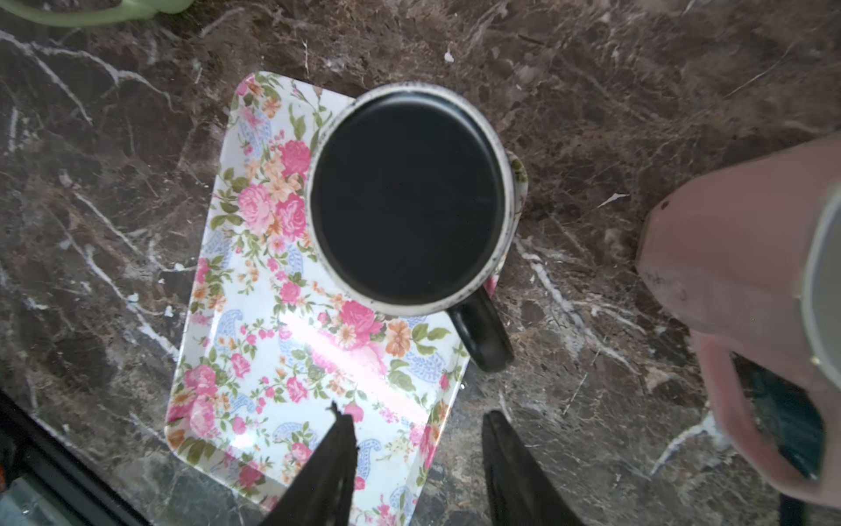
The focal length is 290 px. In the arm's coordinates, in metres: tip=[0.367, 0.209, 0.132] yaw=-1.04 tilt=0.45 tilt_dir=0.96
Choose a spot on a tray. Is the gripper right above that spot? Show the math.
Tray: pixel (284, 347)
Spot straight below the gripper: (449, 326)
Gap right in the picture ~ -0.130 m
Gap up in the picture ~ -0.021 m
Picture right, in the arm's axes = (cos(yaw), sin(yaw)) = (cos(-1.04), sin(-1.04)) = (0.506, -0.862)
Picture up, in the arm's axes = (-sin(yaw), cos(yaw)) = (0.862, 0.506)
Move = gap right * picture right + gap up * picture up = -0.130 * (0.506, -0.862) + (-0.021) * (0.862, 0.506) = (-0.084, 0.101) m
Goal = tip + move = (0.367, 0.209) + (-0.084, 0.101) = (0.283, 0.310) m
Length of the move = sqrt((-0.084)**2 + 0.101**2) = 0.131 m
Lined up (within 0.02 m)? 0.131 >= 0.02, so no
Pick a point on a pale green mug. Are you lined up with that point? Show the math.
Pale green mug: pixel (92, 17)
Spot straight below the gripper: (449, 326)
Gap right in the picture ~ -0.235 m
Gap up in the picture ~ 0.196 m
Picture right, in the arm's axes = (cos(yaw), sin(yaw)) = (cos(-1.04), sin(-1.04)) = (0.506, -0.862)
Picture up, in the arm's axes = (-sin(yaw), cos(yaw)) = (0.862, 0.506)
Move = gap right * picture right + gap up * picture up = -0.235 * (0.506, -0.862) + 0.196 * (0.862, 0.506) = (0.050, 0.302) m
Goal = tip + move = (0.367, 0.209) + (0.050, 0.302) = (0.417, 0.511) m
Length of the move = sqrt(0.050**2 + 0.302**2) = 0.306 m
Lined up (within 0.02 m)? 0.306 >= 0.02, so no
